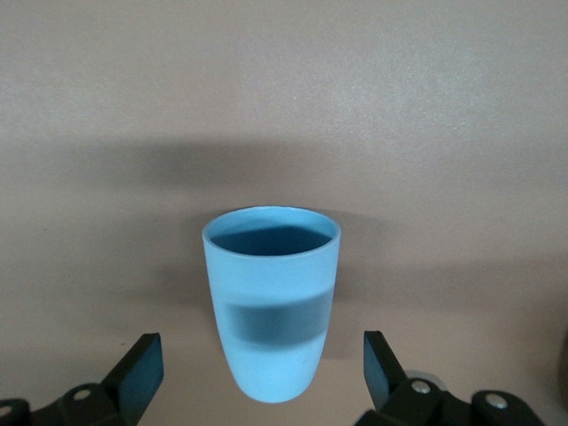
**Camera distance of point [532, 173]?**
21.8 cm

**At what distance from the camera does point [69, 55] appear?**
20.9 cm

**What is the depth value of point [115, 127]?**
21.9 cm

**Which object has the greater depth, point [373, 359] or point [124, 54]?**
point [124, 54]

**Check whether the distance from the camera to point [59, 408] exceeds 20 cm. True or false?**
false

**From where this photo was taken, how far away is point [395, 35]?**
20.1 cm

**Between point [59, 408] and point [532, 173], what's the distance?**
26.6 cm

